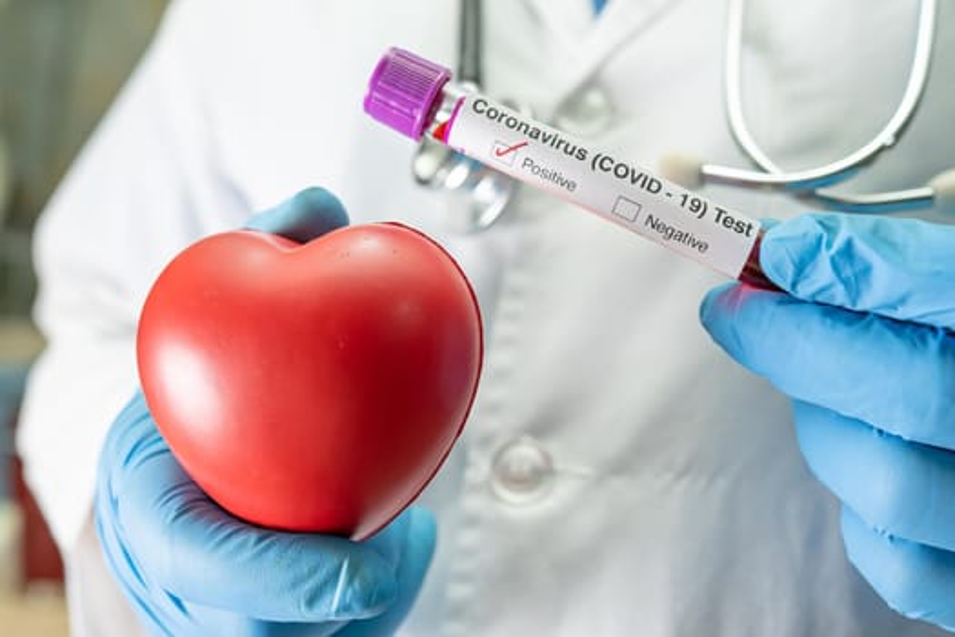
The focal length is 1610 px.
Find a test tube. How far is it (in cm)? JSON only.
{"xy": [561, 164], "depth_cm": 34.1}
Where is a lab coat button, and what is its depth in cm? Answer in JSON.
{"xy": [521, 472], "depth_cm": 39.8}
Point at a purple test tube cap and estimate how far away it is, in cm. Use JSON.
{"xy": [404, 91], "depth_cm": 34.9}
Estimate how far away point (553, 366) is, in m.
0.401
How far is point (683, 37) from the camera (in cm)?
39.9
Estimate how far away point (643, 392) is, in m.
0.398
